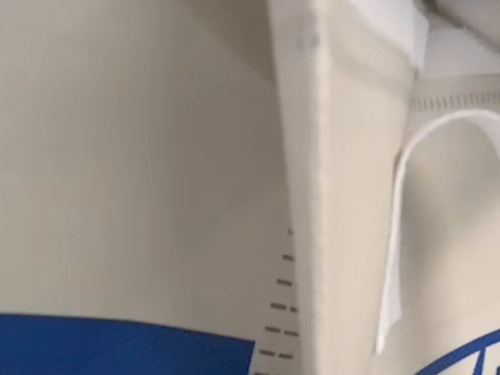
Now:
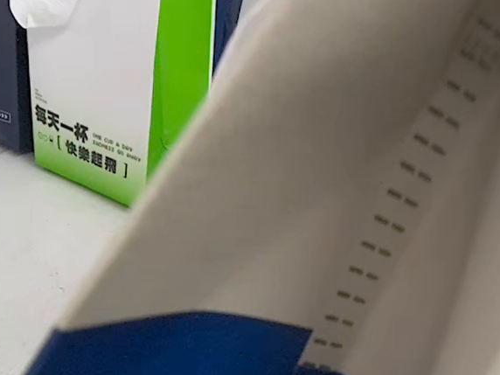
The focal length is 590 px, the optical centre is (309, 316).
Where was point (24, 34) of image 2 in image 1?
out of view
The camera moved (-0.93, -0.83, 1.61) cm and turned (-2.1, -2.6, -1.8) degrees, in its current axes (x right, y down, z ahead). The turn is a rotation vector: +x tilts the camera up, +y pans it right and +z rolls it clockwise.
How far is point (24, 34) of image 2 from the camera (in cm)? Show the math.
In image 1: out of view, so can't triangulate
Estimated depth ≈ 50.8 cm
